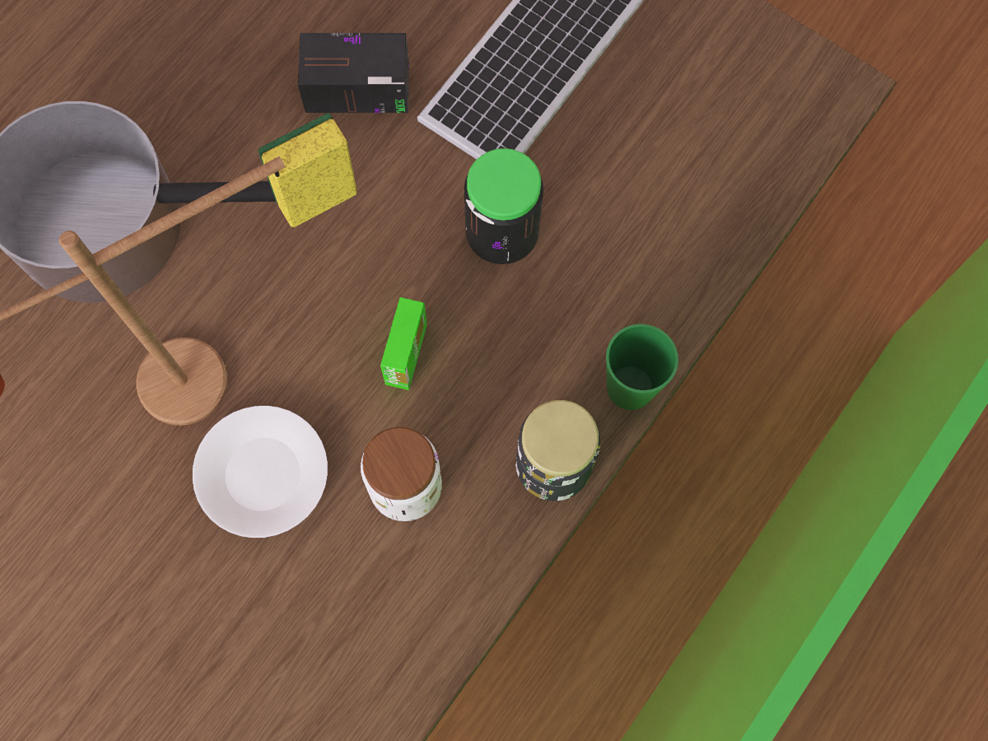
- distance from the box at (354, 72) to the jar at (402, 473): 1.6 ft
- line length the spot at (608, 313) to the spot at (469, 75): 1.1 ft
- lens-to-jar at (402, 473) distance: 4.2 ft
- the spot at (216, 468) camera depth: 4.6 ft
